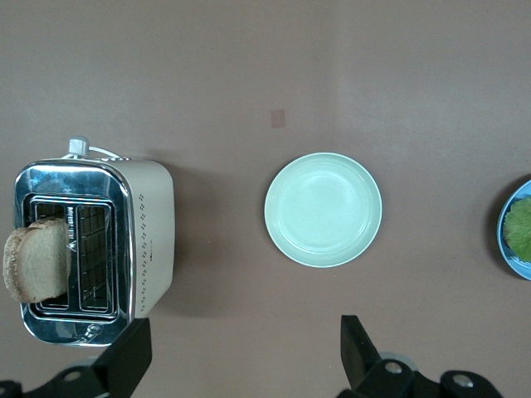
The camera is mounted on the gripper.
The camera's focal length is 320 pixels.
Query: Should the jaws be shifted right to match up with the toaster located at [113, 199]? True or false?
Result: False
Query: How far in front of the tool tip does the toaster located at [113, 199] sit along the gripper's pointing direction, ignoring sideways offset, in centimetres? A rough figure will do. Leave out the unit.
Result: 23
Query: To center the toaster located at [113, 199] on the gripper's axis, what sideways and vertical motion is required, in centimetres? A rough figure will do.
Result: 18 to the left and 5 up
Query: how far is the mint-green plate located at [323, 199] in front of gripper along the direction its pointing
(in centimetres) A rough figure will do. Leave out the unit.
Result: 40
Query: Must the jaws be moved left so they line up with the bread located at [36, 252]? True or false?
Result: True
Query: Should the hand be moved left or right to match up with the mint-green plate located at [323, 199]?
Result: right
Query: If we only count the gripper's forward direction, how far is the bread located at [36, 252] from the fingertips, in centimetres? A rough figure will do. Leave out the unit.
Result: 22
